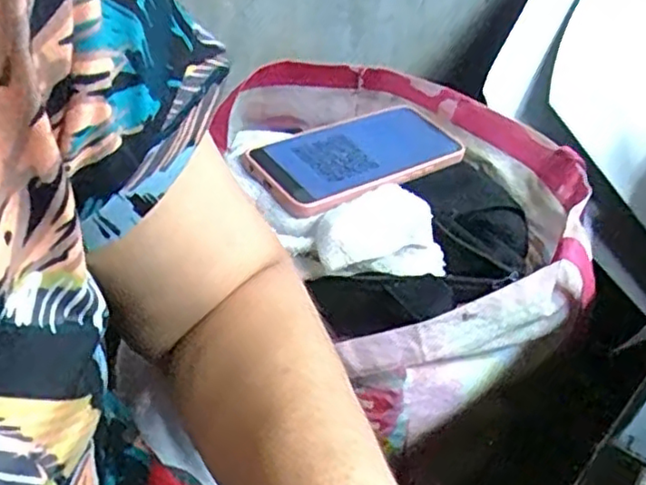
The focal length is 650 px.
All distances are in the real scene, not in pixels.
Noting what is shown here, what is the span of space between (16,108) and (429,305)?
260mm

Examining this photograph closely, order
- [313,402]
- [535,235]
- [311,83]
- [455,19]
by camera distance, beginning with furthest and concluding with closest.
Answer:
1. [455,19]
2. [311,83]
3. [535,235]
4. [313,402]

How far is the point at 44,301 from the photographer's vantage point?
0.237m

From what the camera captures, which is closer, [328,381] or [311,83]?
[328,381]

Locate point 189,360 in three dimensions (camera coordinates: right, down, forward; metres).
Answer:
(-0.063, 0.055, 0.304)

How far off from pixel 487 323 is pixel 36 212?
280 mm

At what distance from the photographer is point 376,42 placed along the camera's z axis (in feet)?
2.783

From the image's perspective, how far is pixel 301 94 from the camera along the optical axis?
0.635 metres

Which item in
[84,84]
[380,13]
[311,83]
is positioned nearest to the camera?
[84,84]

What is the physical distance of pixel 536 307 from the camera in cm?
42.1

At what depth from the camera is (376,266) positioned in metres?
0.430

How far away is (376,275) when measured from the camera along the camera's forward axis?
1.363ft

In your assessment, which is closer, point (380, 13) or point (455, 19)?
point (380, 13)

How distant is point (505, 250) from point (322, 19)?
42.1 centimetres

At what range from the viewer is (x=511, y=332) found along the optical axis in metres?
0.424

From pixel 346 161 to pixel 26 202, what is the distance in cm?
30.0

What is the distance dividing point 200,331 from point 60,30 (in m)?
0.145

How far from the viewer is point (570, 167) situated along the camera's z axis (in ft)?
1.701

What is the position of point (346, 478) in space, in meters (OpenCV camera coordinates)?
(0.008, 0.078, 0.216)

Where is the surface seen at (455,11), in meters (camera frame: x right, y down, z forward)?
(0.201, -0.350, 0.986)

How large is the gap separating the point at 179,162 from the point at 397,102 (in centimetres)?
36.4

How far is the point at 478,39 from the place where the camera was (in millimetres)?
966

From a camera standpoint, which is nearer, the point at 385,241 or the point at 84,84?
the point at 84,84
